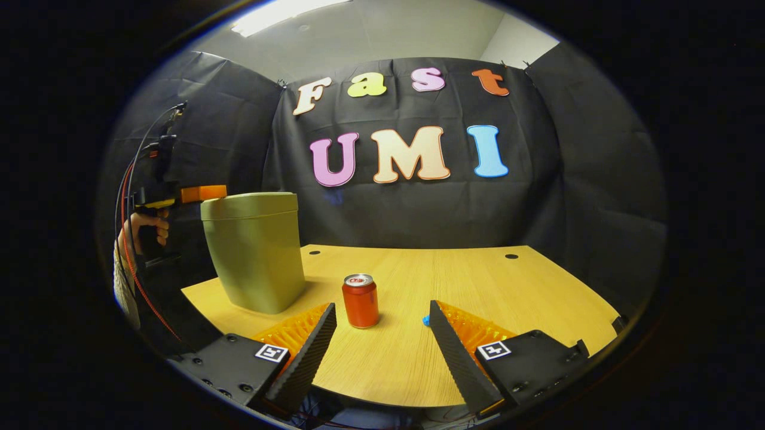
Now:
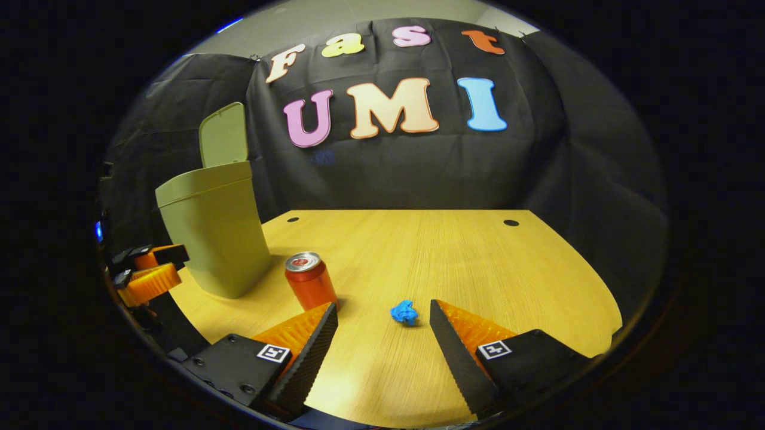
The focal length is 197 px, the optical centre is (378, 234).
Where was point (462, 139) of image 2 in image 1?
[469, 186]
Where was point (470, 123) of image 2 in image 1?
[476, 170]
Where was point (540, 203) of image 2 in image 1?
[537, 238]
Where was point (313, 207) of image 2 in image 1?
[334, 243]
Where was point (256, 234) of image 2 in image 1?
[296, 260]
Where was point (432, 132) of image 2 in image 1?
[444, 180]
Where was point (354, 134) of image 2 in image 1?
[376, 178]
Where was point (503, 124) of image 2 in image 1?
[505, 170]
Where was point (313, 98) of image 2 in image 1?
[339, 139]
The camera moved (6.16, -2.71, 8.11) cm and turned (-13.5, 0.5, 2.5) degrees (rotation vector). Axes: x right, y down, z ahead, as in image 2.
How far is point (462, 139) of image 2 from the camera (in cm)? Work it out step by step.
Same point in image 1: (469, 186)
Lens distortion: too large to triangulate
Depth by eye: about 59.3 cm
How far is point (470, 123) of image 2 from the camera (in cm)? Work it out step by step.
Same point in image 1: (476, 170)
Lens distortion: too large to triangulate
Depth by eye: about 55.6 cm
